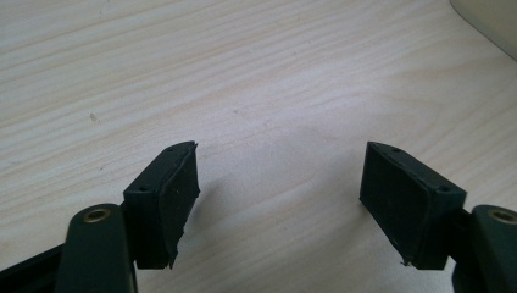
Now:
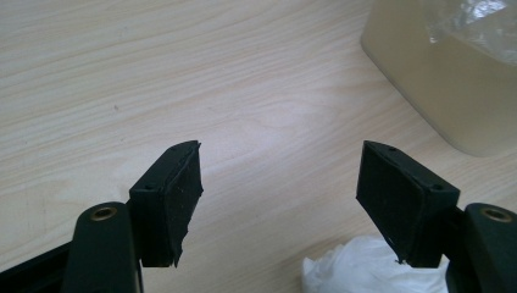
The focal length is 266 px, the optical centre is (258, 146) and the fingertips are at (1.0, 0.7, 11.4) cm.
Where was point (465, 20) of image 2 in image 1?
out of view
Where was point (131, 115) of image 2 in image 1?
[115, 128]
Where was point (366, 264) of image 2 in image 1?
out of view
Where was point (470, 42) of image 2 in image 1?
out of view
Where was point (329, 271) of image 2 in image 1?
out of view
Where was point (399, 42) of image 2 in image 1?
out of view
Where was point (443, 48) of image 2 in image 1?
out of view
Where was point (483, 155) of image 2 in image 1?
out of view
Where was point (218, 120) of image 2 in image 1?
[251, 129]
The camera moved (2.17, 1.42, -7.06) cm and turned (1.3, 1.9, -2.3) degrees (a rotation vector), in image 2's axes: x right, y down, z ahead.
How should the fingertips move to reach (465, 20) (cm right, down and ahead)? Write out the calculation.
In image 1: out of view, so can't triangulate
Estimated depth ≈ 12.2 cm
Right of the camera ≈ 9.6 cm
Down from the camera ≈ -5.9 cm
From the fingertips = (right, down, depth) - fingertips = (9.6, -5.9, 12.2) - (1.0, 0.7, 11.4) = (8.6, -6.6, 0.8) cm
Between the fingers? no
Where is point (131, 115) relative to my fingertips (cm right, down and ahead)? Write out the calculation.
In image 1: (115, 128)
Lens distortion: small
Without the rotation = (115, 128) rotated by (-1.3, -1.9, 2.3) degrees = (104, 128)
Parallax in x = 104 - 131 = -27 px
Pixels from centre = 104 - 258 = -154 px
Depth = (focal length * move right - pixels from centre * move ahead) / parallax = (266 * 2.17 - (-154) * (-7.06)) / (-27) = (577.22 - 1087.24) / (-27) = -510.02 / (-27) = 18.9 cm
Right of the camera ≈ -9.2 cm
Down from the camera ≈ -2.3 cm
From the fingertips = (right, down, depth) - fingertips = (-9.2, -2.3, 18.9) - (1.0, 0.7, 11.4) = (-10.2, -3.0, 7.5) cm
Between the fingers? no
